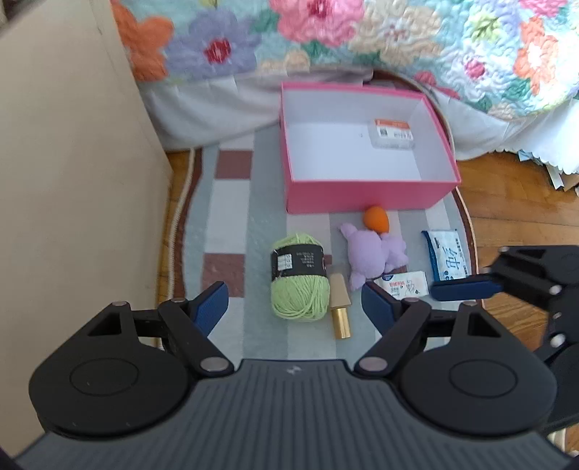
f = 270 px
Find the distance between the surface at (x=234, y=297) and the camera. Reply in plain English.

In this image, the depth of the surface at (x=234, y=297) is roughly 369mm.

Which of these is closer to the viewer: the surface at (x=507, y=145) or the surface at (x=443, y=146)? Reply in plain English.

The nearer to the camera, of the surface at (x=507, y=145) and the surface at (x=443, y=146), is the surface at (x=443, y=146).

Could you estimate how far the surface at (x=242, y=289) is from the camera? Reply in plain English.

The camera sees the surface at (x=242, y=289) at a depth of 374mm.

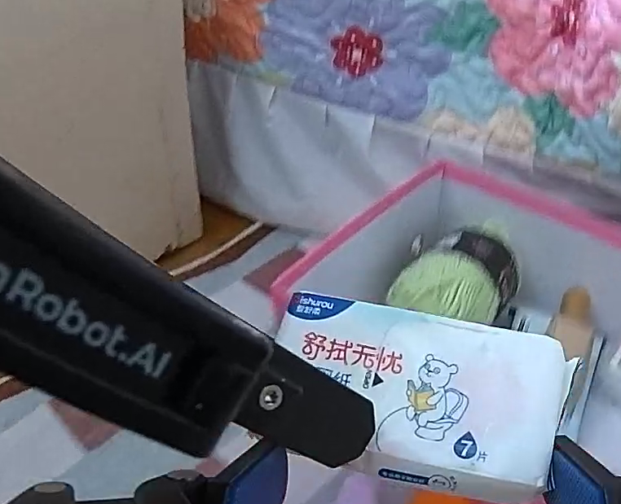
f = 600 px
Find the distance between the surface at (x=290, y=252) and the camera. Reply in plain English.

In this image, the depth of the surface at (x=290, y=252) is roughly 533mm.

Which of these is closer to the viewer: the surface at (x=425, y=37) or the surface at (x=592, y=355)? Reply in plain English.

The nearer to the camera, of the surface at (x=425, y=37) and the surface at (x=592, y=355), is the surface at (x=592, y=355).

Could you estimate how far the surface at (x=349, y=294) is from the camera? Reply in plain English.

The camera sees the surface at (x=349, y=294) at a depth of 408mm.

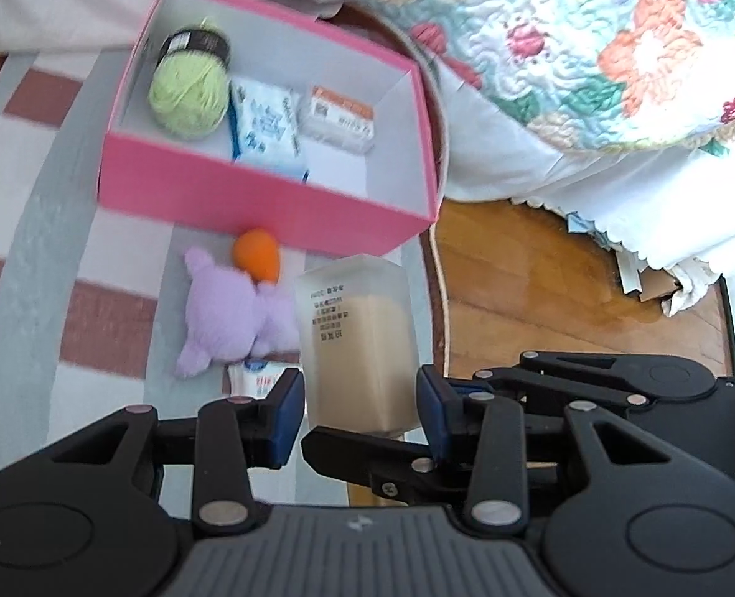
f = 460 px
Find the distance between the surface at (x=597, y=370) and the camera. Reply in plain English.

In this image, the depth of the surface at (x=597, y=370) is roughly 172mm.

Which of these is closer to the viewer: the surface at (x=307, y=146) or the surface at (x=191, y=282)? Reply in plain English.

The nearer to the camera, of the surface at (x=307, y=146) and the surface at (x=191, y=282), is the surface at (x=191, y=282).

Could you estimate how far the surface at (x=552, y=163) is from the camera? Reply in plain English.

The camera sees the surface at (x=552, y=163) at a depth of 513mm.

